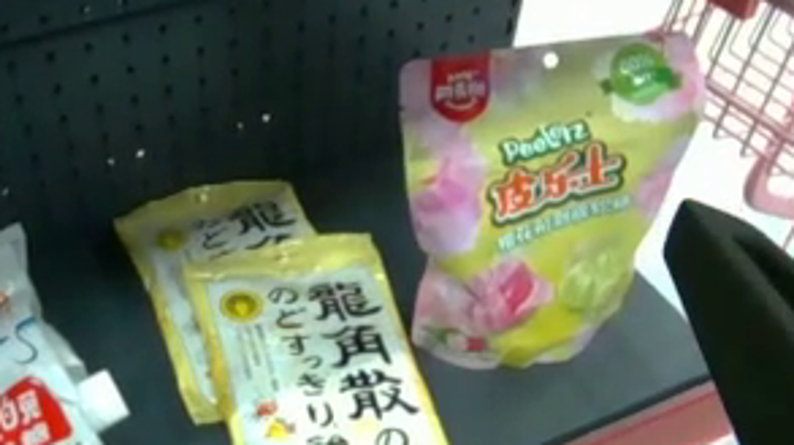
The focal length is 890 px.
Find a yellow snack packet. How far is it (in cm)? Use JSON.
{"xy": [334, 424], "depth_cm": 50.8}
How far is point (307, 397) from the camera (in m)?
0.52
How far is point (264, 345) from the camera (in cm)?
54.0
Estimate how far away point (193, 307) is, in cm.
56.8
